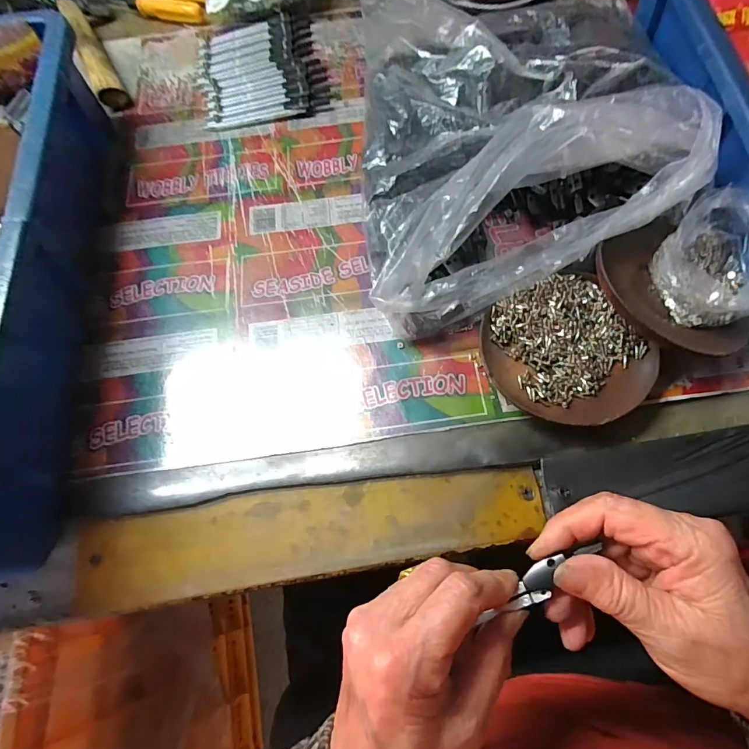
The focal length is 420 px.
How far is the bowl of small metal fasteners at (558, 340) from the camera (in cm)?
28.4
